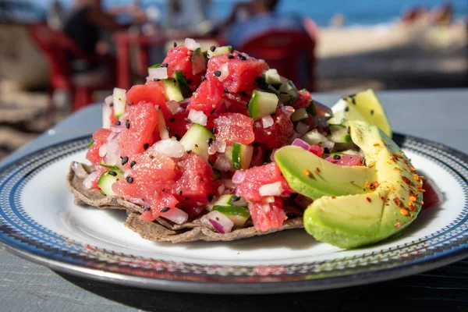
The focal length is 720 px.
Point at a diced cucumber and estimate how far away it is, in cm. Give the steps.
Position in the image: (234, 214)
Edge pixels: (213, 207), (248, 218)
Span in pixels = √((248 - 213)² + (218 - 207)²) = 37 px
True span ≈ 1.8 cm
Depth = focal length × true span / span in pixels = 720 × 1.8 / 37 = 35.0 cm
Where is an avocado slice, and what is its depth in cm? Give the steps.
Position in the image: (372, 204)
Edge pixels: (335, 245), (402, 153)
Span in pixels = √((402 - 335)² + (245 - 153)²) = 114 px
True span ≈ 5.2 cm
Depth = focal length × true span / span in pixels = 720 × 5.2 / 114 = 32.8 cm
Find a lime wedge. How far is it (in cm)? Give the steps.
Position in the image: (361, 111)
Edge pixels: (333, 106), (386, 116)
Span in pixels = √((386 - 333)² + (116 - 106)²) = 54 px
True span ≈ 3.5 cm
Depth = focal length × true span / span in pixels = 720 × 3.5 / 54 = 46.7 cm
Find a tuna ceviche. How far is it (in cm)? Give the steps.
Position in the image: (245, 157)
Edge pixels: (95, 136), (435, 192)
Span in pixels = √((435 - 95)² + (192 - 136)²) = 345 px
True span ≈ 17.8 cm
Depth = focal length × true span / span in pixels = 720 × 17.8 / 345 = 37.1 cm
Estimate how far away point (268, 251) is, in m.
0.347
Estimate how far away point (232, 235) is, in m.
0.345
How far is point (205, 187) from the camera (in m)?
0.360
